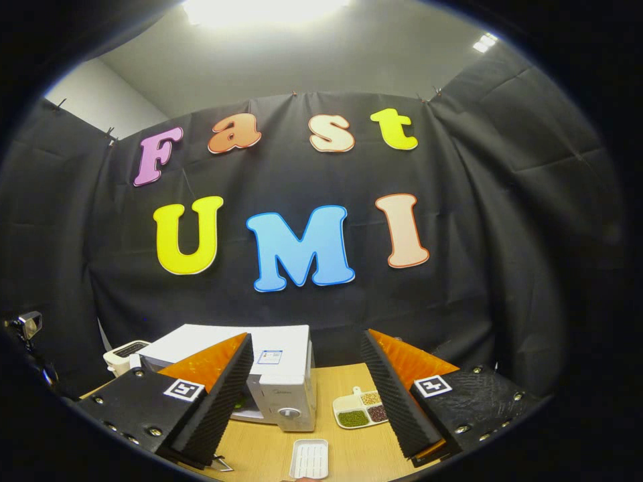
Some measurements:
Does the camera see point [333, 316] from a shorter distance than the microwave located at [276, 375]? Write 1 for yes and 0 for no. 0
need distance point [228, 308] to the microwave located at [276, 375] 43 cm
I want the depth gap: how far behind point [347, 380] is point [394, 186]? 22 cm
does the camera sit more than 32 cm from point [396, 335]
Write 1 for yes and 0 for no. 1
If you measured straight from point [333, 316] to point [237, 158] with a ruler, what would you get? 74 cm
How far back from the lens is point [237, 158]? 71 cm
What's the length of the vector from point [222, 150] to point [396, 335]? 103 cm
